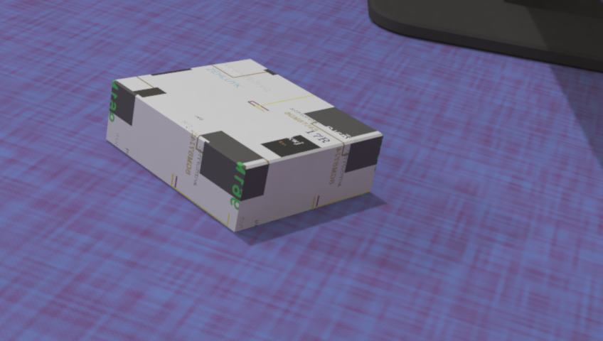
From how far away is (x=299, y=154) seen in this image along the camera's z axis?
1.299 feet

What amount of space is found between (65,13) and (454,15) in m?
0.237

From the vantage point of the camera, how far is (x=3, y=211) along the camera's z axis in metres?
0.374

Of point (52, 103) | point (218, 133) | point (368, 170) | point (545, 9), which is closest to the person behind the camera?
point (218, 133)

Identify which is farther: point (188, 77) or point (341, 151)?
point (188, 77)

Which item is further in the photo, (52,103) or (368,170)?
(52,103)

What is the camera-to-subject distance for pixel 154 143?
41.4cm

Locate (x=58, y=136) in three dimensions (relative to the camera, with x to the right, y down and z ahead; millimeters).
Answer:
(-98, -14, 434)

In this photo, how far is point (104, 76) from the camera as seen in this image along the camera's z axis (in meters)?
0.498

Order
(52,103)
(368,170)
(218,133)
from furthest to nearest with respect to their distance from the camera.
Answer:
(52,103) > (368,170) > (218,133)

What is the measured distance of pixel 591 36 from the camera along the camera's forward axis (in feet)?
2.199

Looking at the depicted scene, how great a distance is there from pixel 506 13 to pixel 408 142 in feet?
0.729

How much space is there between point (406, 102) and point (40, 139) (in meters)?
0.192

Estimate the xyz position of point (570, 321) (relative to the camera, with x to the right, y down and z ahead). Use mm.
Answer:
(95, 53, 377)

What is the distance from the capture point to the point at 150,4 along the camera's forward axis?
60.2cm

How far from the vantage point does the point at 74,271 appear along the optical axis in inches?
13.72

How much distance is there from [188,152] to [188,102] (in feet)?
0.092

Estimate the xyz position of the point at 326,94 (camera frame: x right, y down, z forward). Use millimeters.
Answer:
(12, -37, 528)

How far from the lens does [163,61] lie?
0.528 metres

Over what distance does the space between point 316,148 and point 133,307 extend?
101 mm

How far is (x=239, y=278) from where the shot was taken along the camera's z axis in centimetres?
36.3

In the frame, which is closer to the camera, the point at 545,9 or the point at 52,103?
the point at 52,103

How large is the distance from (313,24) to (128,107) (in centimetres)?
22.2
